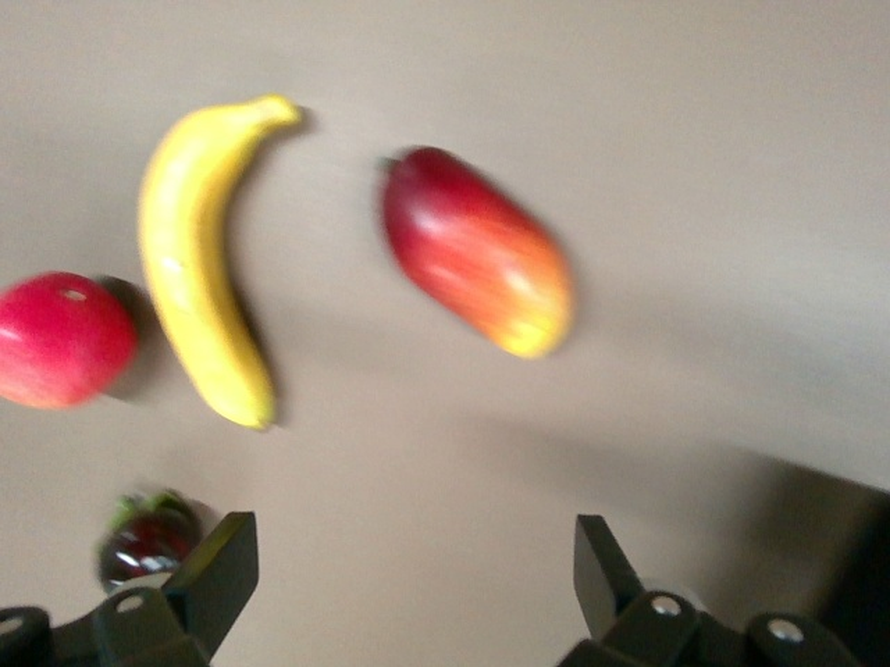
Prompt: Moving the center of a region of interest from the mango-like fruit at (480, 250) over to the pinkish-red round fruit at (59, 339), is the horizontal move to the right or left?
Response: left

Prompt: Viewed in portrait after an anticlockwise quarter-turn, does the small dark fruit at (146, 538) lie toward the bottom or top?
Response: bottom

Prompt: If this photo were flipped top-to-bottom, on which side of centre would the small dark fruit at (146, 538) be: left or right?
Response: left

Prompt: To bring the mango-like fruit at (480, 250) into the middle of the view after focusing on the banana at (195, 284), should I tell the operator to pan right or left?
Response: right

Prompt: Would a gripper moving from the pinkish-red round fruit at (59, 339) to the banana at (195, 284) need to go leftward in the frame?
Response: no

